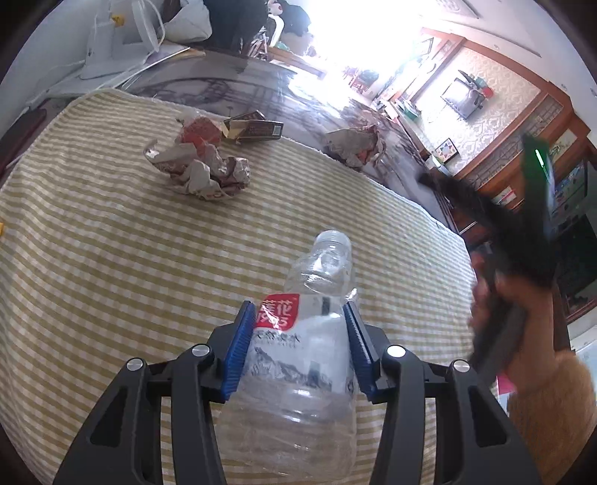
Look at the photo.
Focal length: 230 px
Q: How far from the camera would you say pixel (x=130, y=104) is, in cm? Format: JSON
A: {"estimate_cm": 18.7}
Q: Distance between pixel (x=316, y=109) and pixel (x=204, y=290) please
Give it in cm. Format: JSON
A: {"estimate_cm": 39.9}
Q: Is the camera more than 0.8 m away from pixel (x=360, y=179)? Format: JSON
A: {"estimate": false}
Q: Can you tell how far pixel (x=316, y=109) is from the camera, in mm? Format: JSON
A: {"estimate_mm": 384}
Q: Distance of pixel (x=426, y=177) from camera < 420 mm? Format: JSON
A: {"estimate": true}
